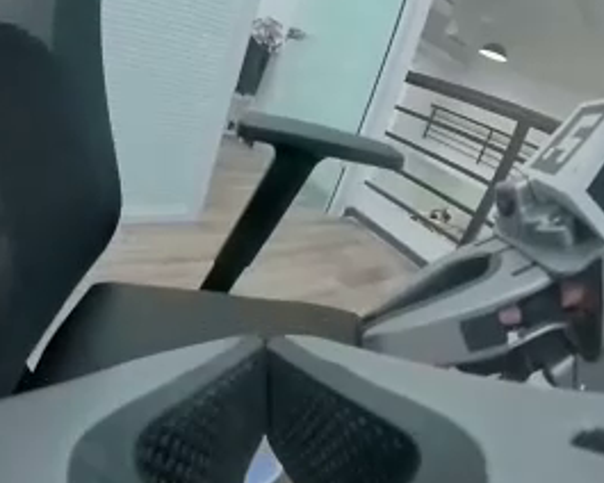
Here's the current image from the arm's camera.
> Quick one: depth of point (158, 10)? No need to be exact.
0.87 m
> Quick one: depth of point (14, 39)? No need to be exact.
0.15 m
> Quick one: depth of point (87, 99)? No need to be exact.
0.25 m
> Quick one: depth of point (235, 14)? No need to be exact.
1.03 m
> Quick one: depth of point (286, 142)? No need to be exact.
0.41 m
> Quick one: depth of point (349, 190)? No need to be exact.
2.05 m
